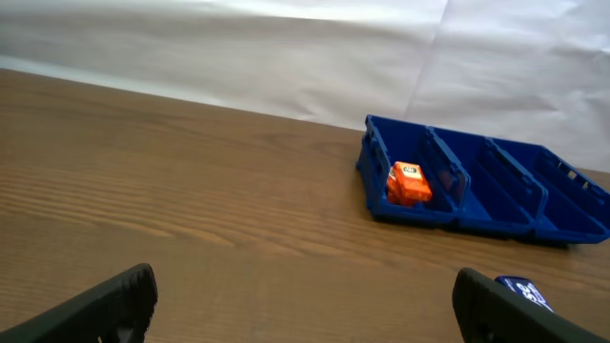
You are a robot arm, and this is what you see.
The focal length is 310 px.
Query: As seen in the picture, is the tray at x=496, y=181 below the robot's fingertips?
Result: No.
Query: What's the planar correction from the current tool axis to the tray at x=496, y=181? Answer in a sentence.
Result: The gripper should go 26.3 cm to the right and 13.5 cm down.
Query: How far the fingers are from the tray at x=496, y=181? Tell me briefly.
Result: The tray at x=496, y=181 lies roughly 44.6 cm from the fingertips.
